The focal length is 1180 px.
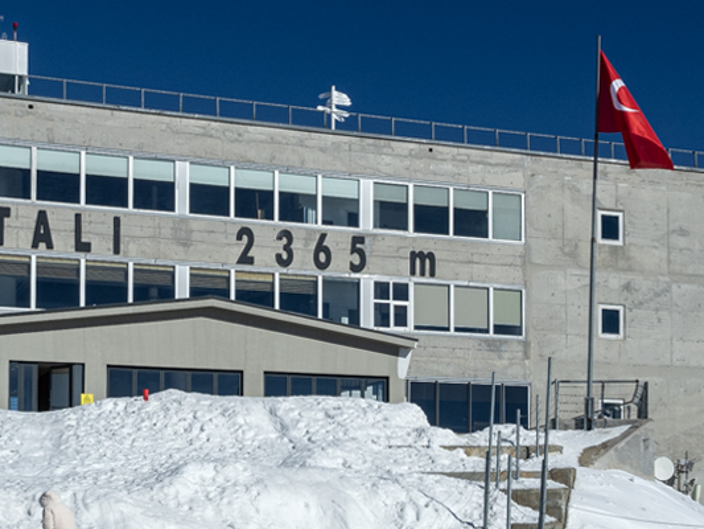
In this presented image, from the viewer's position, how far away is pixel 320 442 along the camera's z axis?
78.4 feet

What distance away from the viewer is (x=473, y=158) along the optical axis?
40.0 m

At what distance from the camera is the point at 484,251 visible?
39528mm

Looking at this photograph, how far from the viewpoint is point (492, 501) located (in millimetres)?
19735

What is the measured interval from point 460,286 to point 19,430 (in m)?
19.0

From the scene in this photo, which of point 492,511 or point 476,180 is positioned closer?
point 492,511

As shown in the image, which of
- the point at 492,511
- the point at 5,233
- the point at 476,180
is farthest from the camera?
the point at 476,180

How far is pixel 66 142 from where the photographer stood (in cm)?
3504

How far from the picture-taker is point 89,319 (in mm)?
29265

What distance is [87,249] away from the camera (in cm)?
3467

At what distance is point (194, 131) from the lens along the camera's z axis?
36.5 m

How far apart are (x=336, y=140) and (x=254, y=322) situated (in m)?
9.33

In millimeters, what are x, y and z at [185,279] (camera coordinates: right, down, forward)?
(-5055, 462, 35751)

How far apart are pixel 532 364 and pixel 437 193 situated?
21.4ft

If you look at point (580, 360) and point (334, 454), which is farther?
point (580, 360)

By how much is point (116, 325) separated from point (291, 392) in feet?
17.1

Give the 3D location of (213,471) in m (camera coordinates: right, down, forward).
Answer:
(-2.29, 3.42, 19.34)

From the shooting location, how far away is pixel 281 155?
37.6m

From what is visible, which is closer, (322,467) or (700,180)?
(322,467)

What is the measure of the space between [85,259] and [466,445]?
14866 millimetres

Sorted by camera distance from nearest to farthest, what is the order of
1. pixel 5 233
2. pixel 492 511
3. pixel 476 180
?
pixel 492 511, pixel 5 233, pixel 476 180

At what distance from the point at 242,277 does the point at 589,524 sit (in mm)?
17473

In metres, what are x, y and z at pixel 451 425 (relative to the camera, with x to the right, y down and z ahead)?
(3.23, 5.24, 38.44)
